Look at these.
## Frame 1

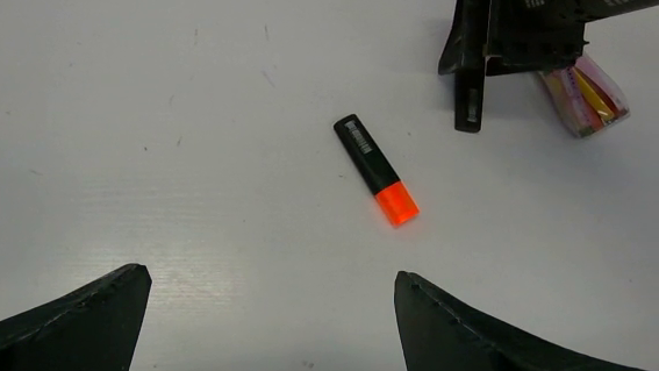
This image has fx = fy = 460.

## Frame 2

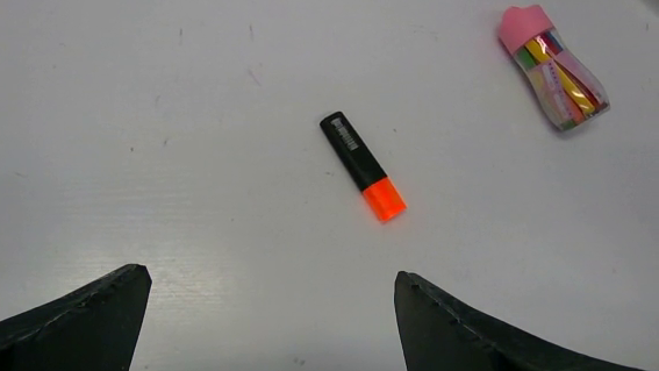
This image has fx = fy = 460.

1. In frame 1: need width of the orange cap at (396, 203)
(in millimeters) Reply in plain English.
A grasp on the orange cap at (396, 203) requires a jaw opening of about 26 millimeters.
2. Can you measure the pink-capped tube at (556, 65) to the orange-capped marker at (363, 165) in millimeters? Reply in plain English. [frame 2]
Straight-line distance, the pink-capped tube at (556, 65) to the orange-capped marker at (363, 165): 207 millimeters.
